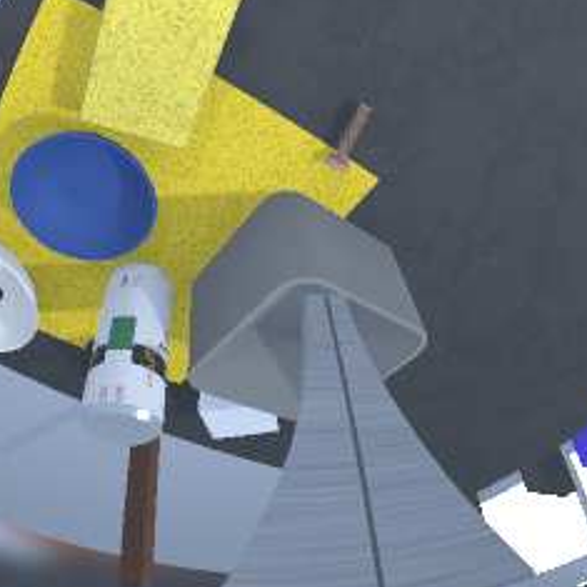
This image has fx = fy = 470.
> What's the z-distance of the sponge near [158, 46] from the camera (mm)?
210 mm
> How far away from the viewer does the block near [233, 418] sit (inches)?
18.1 in
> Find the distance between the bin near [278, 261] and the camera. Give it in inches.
10.8 in
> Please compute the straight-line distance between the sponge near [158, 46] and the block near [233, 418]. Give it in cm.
35.6 cm
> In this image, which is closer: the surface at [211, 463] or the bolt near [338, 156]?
The bolt near [338, 156]
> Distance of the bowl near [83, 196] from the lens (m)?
0.296 m
